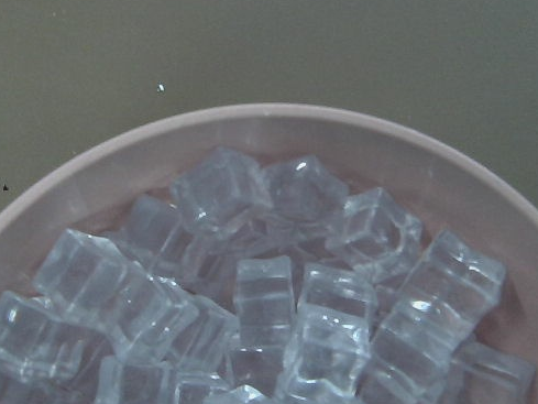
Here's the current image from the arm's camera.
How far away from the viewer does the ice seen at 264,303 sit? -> 17.7 cm
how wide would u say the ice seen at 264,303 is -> 2.1 cm
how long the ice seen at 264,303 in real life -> 3.0 cm
